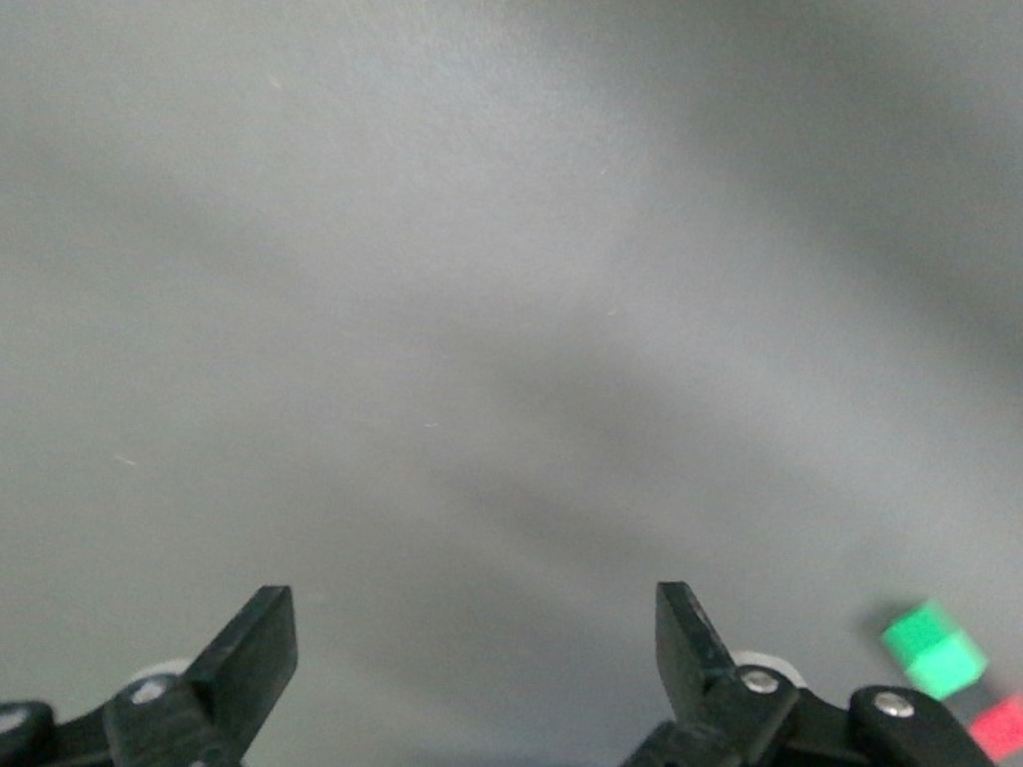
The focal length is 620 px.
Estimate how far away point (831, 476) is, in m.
0.404
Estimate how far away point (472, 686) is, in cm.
45.6
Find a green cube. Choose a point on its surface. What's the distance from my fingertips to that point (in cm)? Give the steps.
Where the fingertips would meet: at (477, 624), depth ≈ 16.4 cm
Green cube: at (937, 652), depth ≈ 42.7 cm
Forward = object depth - fingertip depth = 42.7 - 16.4 = 26.3 cm
Right of the fingertips ≈ 30.3 cm
Down from the fingertips ≈ 12.0 cm
Distance = √(forward² + right² + down²) = √(26.3² + 30.3² + 12.0²) = 41.9 cm
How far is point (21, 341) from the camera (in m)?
0.383
